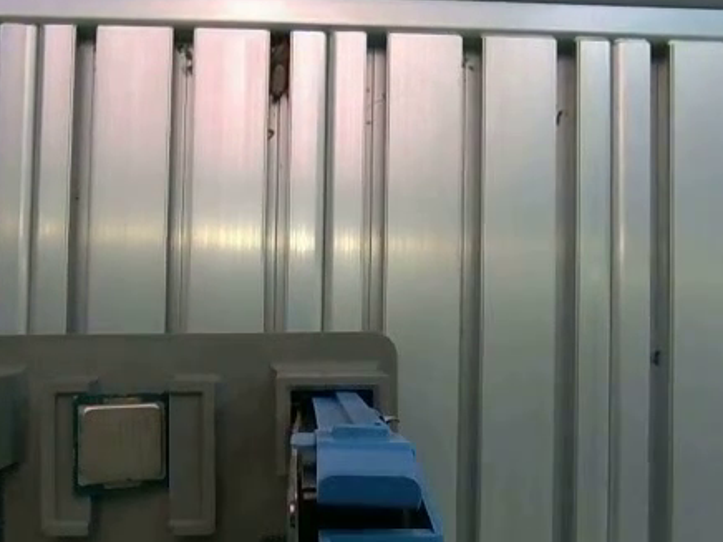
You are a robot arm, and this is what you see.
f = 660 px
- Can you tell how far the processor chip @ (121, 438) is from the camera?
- Close to 23.8 centimetres.
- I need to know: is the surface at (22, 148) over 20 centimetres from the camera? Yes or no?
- yes
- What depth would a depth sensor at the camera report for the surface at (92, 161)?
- About 26.4 centimetres.
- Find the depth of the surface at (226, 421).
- Depth: 25.0 centimetres.
